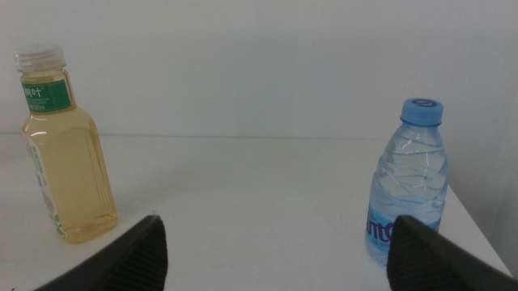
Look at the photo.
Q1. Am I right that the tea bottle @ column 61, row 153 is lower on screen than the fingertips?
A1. No.

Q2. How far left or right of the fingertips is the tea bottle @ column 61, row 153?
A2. That's 19.7 centimetres to the left.

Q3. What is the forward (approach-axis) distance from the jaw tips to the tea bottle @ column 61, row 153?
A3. I'd say 22.5 centimetres.

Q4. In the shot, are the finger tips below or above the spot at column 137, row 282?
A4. In the shot, the finger tips are above the spot at column 137, row 282.

